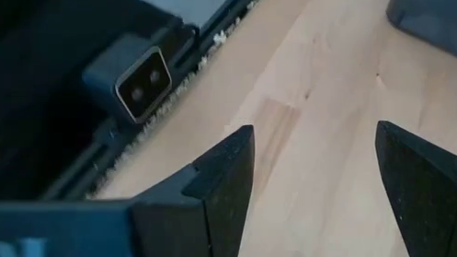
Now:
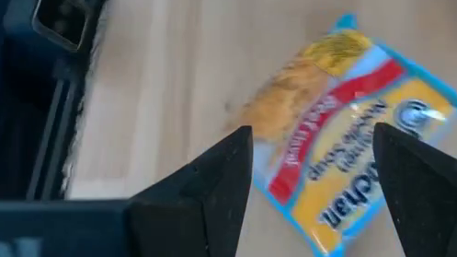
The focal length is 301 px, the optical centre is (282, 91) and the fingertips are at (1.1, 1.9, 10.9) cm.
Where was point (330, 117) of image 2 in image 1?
out of view
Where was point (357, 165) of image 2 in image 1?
out of view
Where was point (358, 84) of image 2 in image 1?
out of view
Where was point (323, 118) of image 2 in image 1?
out of view
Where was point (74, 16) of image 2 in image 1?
[156, 85]
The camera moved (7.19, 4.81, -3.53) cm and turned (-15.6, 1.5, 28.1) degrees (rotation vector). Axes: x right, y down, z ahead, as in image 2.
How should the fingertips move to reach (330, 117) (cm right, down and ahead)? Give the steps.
Match in image 1: out of view, so can't triangulate
Estimated depth ≈ 19.0 cm
Right of the camera = (x - centre x) * depth / focal length = (330 - 282) * 19.0 / 301 = 3.0 cm
Down from the camera = (y - centre y) * depth / focal length = (117 - 91) * 19.0 / 301 = 1.6 cm
From the fingertips = (right, down, depth) - fingertips = (3.0, 1.6, 19.0) - (1.1, 1.9, 10.9) = (1.9, -0.3, 8.1) cm
If I closed now, would that point be between the fingertips? no
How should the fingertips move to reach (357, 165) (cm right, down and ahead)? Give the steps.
Match in image 1: out of view, so can't triangulate
Estimated depth ≈ 17.6 cm
Right of the camera = (x - centre x) * depth / focal length = (357 - 282) * 17.6 / 301 = 4.4 cm
Down from the camera = (y - centre y) * depth / focal length = (165 - 91) * 17.6 / 301 = 4.3 cm
From the fingertips = (right, down, depth) - fingertips = (4.4, 4.3, 17.6) - (1.1, 1.9, 10.9) = (3.3, 2.4, 6.7) cm
If I closed now, would that point be between the fingertips? no
